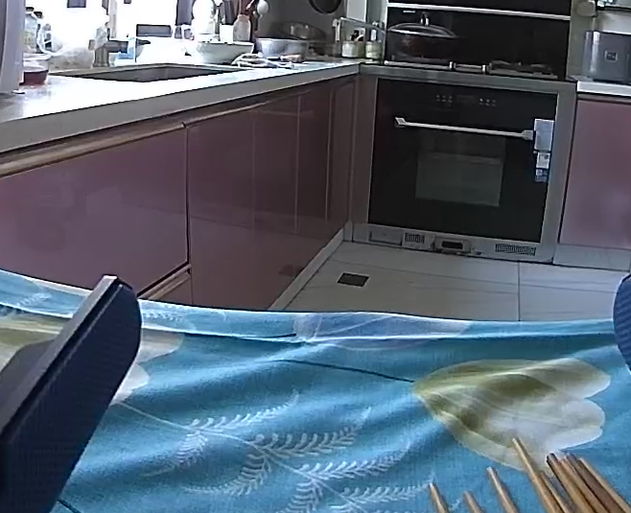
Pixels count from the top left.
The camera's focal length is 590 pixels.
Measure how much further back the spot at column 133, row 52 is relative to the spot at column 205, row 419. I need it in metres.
1.34
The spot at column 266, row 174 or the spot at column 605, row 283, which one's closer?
spot at column 266, row 174
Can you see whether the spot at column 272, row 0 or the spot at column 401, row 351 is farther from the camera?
spot at column 272, row 0
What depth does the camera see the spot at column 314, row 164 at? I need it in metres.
2.05
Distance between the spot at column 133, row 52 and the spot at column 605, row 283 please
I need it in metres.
1.98
